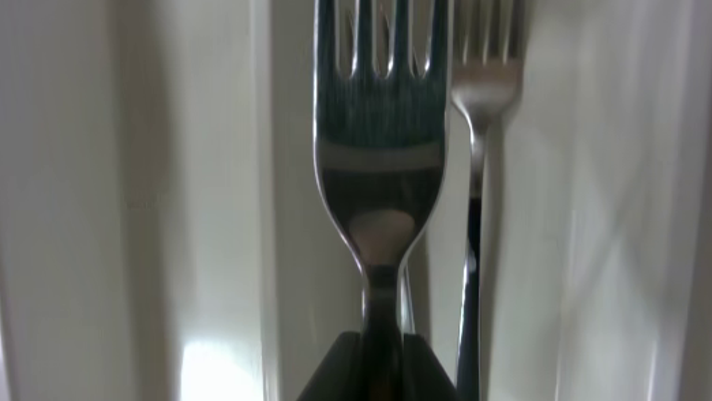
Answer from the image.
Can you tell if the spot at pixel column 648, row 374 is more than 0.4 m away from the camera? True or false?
false

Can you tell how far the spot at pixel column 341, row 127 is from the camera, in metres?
0.084 m

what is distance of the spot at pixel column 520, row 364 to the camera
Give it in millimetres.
158 mm

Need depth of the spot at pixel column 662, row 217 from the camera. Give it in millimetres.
138 mm

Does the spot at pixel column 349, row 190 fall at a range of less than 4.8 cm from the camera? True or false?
false

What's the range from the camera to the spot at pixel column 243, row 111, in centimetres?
17.3 cm

